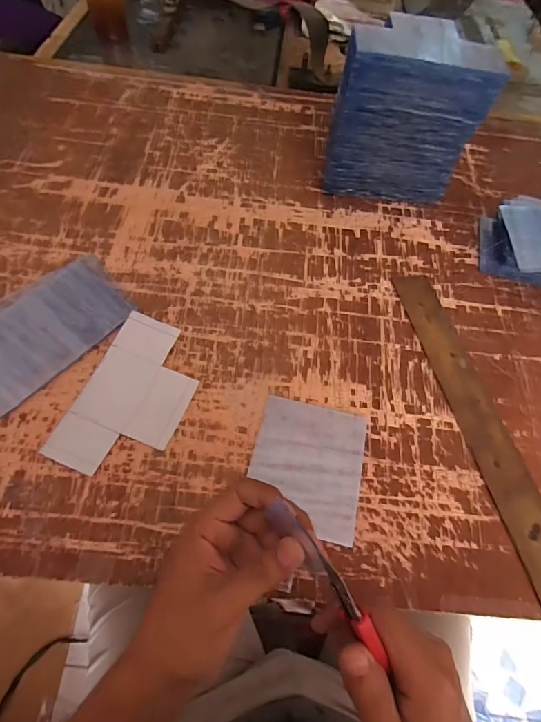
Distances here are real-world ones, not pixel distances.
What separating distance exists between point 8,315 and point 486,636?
131.5 cm

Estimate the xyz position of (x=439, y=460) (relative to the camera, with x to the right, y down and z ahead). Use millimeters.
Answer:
(169, 99, 401)

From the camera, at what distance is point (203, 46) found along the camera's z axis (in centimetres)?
82.1

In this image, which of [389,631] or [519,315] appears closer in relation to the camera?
[389,631]

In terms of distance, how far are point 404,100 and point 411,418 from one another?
1.259ft

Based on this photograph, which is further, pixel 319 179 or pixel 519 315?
pixel 319 179

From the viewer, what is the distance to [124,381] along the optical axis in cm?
42.1

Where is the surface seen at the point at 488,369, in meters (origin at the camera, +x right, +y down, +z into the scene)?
(0.247, 0.010, 0.453)

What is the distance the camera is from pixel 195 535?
0.266 metres

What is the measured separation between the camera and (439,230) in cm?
56.5

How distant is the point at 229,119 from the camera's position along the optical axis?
0.660m

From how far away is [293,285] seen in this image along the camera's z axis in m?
0.499

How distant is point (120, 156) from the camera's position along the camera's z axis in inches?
23.65

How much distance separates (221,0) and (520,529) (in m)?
1.139

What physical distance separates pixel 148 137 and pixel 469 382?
58.3 centimetres

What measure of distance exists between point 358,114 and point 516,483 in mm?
461

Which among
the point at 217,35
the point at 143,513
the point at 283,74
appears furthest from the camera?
the point at 217,35

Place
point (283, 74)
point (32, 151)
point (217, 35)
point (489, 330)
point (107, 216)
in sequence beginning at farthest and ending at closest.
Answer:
1. point (217, 35)
2. point (283, 74)
3. point (32, 151)
4. point (107, 216)
5. point (489, 330)

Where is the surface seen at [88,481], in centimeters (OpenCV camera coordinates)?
(-16.8, 11.1, 37.5)

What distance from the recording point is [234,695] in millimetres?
438

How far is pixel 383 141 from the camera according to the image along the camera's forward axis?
0.533 m

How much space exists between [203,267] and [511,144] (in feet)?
1.951

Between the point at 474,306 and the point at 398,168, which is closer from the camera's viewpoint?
the point at 474,306
